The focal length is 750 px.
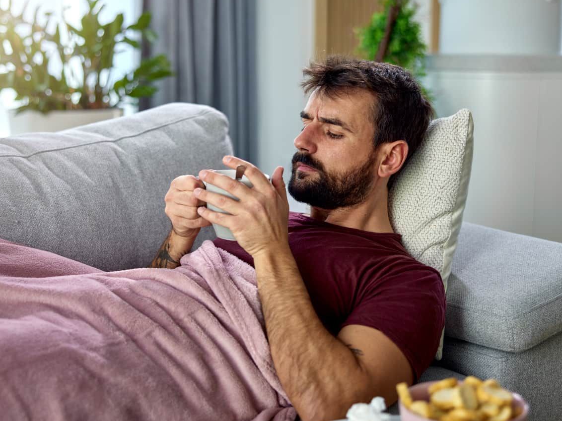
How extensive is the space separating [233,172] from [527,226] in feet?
5.99

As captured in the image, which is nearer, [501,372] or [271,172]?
[501,372]

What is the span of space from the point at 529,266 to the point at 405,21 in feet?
5.80

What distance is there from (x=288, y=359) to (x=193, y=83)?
8.61 ft

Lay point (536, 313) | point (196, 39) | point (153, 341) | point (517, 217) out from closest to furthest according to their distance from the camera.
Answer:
point (153, 341) → point (536, 313) → point (517, 217) → point (196, 39)

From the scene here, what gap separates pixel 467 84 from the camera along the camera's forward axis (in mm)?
2928

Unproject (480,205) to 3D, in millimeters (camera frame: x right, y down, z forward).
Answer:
(768, -19, 2901)

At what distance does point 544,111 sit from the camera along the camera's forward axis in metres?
2.76

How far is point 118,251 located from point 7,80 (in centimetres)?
145

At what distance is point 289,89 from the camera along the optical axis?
13.4 feet

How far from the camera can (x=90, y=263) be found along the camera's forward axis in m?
1.64

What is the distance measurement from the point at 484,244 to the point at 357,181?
0.42m

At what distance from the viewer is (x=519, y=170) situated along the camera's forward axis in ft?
9.20

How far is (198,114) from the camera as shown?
6.74 ft

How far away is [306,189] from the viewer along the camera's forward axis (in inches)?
63.0

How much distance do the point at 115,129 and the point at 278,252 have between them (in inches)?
29.2

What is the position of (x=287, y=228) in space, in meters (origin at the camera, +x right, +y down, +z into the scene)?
(0.01, 0.04, 1.48)

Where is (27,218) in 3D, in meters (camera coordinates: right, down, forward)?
(-0.52, 0.02, 1.53)

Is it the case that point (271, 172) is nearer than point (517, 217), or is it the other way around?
point (517, 217)

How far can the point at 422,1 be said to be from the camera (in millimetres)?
3869

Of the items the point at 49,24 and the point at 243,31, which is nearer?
the point at 49,24

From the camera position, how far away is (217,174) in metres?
1.31

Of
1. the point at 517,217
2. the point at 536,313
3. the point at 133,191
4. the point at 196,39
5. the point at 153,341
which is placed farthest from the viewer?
the point at 196,39
